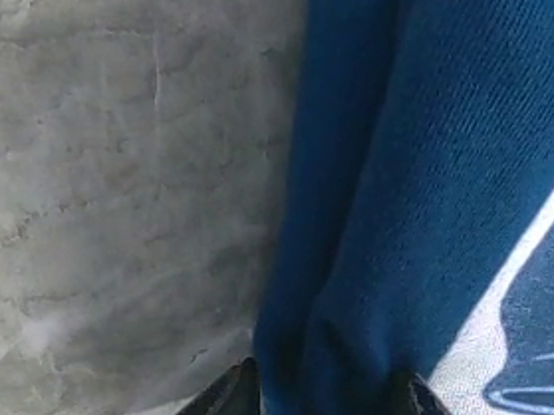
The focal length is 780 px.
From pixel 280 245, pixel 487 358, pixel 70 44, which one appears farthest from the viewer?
pixel 487 358

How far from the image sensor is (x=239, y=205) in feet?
0.44

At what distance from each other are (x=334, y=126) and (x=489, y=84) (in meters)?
0.03

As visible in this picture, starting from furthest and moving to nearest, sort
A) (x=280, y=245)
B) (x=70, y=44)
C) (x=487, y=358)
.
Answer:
(x=487, y=358) > (x=280, y=245) > (x=70, y=44)

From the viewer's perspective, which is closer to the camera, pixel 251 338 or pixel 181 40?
pixel 181 40

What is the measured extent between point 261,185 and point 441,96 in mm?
33

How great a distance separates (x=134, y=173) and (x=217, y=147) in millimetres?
14

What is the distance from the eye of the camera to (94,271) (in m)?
0.13

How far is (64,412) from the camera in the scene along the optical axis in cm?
14.0

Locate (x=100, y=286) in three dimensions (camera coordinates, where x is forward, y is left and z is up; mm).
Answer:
(130, 29, -13)

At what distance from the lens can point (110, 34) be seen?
0.11 metres

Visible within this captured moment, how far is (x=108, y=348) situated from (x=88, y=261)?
0.062 ft

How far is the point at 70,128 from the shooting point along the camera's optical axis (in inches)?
4.52

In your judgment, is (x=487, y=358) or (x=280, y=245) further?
(x=487, y=358)

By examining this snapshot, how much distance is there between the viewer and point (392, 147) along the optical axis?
12.6 centimetres

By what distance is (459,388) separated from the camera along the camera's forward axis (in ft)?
0.53

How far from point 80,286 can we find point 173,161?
2.6cm

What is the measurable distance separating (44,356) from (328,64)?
67 mm

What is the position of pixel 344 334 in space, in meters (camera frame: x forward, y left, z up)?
(0.138, -0.012, -0.023)

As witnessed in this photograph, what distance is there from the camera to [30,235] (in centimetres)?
12.0

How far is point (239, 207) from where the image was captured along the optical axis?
0.437 ft

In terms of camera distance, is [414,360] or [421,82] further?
[414,360]

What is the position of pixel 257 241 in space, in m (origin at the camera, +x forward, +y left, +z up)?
(0.138, 0.003, -0.006)
